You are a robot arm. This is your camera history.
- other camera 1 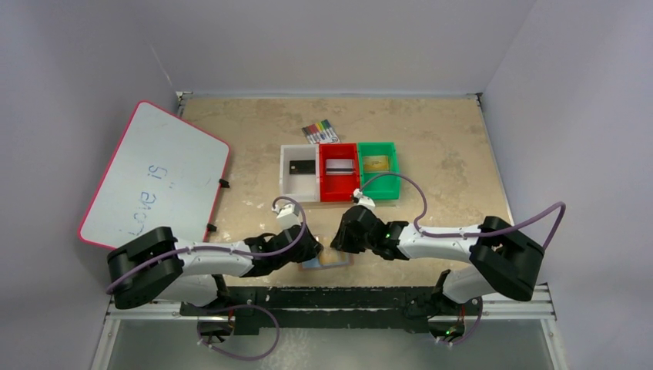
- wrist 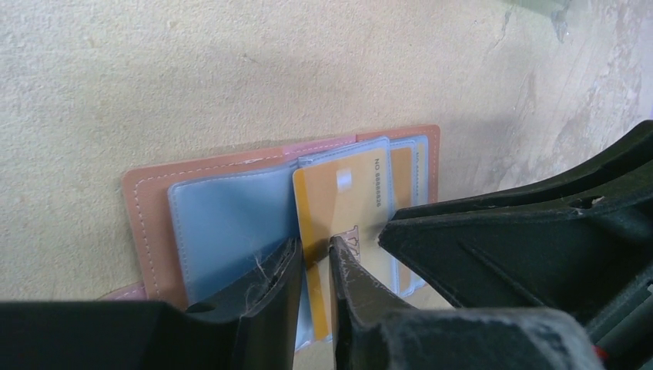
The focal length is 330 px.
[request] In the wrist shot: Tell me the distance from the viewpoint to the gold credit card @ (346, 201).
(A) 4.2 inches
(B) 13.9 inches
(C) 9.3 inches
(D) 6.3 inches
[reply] (D)
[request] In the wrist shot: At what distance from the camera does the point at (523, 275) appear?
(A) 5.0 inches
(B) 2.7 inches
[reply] (A)
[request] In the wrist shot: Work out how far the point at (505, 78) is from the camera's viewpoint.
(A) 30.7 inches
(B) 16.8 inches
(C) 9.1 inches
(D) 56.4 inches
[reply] (C)
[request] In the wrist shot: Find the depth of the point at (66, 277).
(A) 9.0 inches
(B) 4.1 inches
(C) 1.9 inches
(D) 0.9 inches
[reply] (B)
